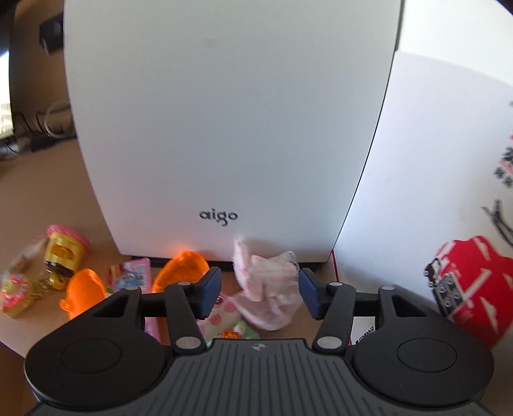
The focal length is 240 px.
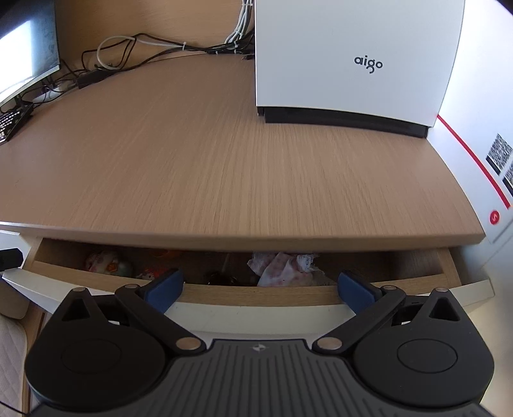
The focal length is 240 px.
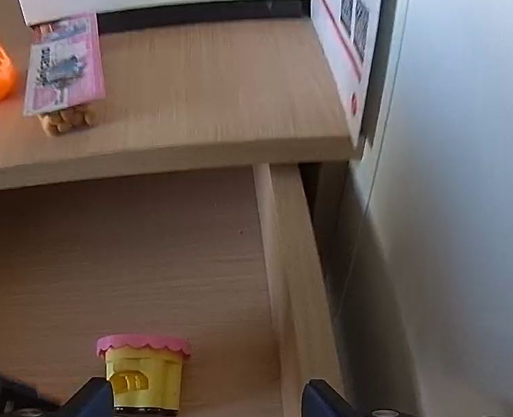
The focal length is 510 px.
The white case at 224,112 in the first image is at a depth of 0.120 meters.
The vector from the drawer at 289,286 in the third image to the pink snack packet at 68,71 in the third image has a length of 0.173 meters.
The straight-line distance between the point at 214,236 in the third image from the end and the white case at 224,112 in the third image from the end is 0.094 meters.
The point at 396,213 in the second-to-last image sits 0.159 meters from the camera.
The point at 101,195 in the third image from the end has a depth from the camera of 0.152 meters.
